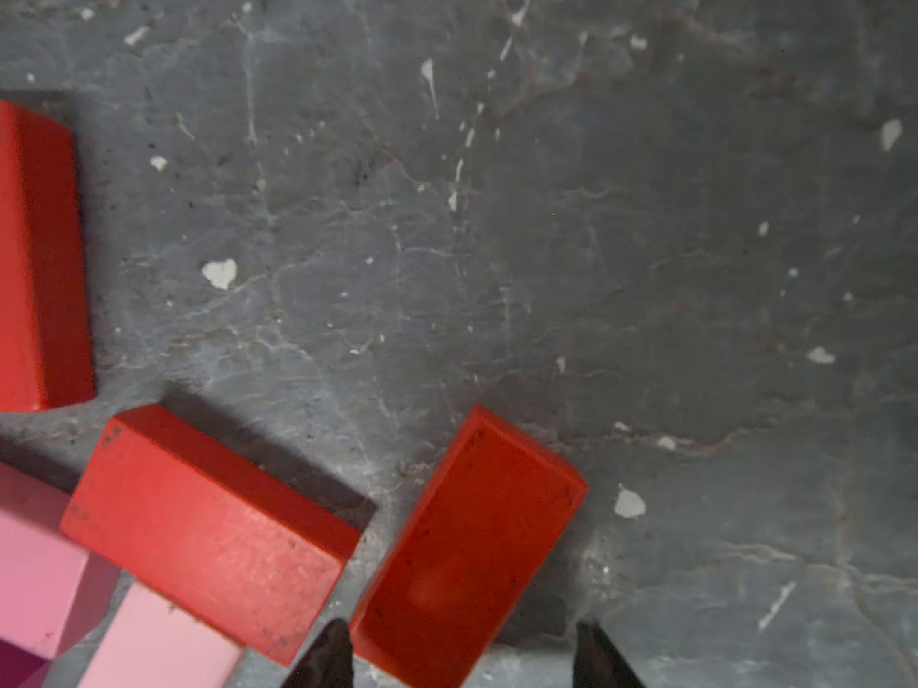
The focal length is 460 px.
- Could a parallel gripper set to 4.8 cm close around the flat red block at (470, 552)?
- Yes.
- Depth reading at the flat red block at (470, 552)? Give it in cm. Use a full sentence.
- The z-distance from the camera to the flat red block at (470, 552) is 10.2 cm.
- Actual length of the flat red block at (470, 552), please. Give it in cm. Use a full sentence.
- At its longest, the flat red block at (470, 552) measures roughly 6.1 cm.
